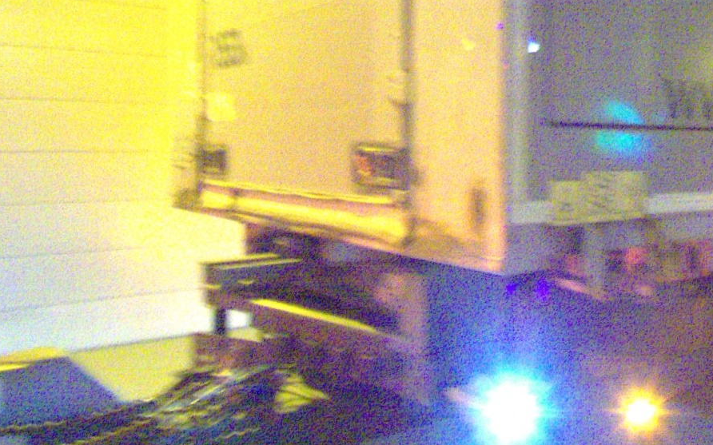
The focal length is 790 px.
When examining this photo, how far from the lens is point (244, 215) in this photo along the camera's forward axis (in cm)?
327

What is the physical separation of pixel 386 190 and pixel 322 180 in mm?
375

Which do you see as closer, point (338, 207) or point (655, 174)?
point (655, 174)

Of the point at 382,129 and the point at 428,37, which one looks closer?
the point at 428,37

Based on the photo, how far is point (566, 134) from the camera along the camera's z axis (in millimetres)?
1955

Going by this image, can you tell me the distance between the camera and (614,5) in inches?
77.9

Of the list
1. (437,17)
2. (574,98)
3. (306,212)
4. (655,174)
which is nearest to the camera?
(574,98)

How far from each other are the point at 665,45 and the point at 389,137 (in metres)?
0.88

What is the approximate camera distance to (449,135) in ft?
6.85

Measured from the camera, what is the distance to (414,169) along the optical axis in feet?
7.41

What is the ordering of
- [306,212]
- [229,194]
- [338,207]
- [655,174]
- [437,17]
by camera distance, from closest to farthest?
1. [437,17]
2. [655,174]
3. [338,207]
4. [306,212]
5. [229,194]

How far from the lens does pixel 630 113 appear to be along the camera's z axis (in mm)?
2194

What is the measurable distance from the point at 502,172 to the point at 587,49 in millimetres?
392

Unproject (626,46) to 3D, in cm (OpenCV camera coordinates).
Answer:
(73, -46, 204)

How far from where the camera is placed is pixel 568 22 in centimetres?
195

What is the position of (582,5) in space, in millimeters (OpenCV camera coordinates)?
(609, -565, 2060)

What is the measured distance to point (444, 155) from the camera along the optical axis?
2.12 m

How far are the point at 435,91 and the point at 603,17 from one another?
517 millimetres

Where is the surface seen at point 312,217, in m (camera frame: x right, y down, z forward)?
(-0.14, -0.02, 2.76)

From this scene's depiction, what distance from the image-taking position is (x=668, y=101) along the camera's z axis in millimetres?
2261

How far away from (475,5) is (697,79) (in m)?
0.75

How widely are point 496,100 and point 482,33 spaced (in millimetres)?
163

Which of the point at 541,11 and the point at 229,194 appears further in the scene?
the point at 229,194
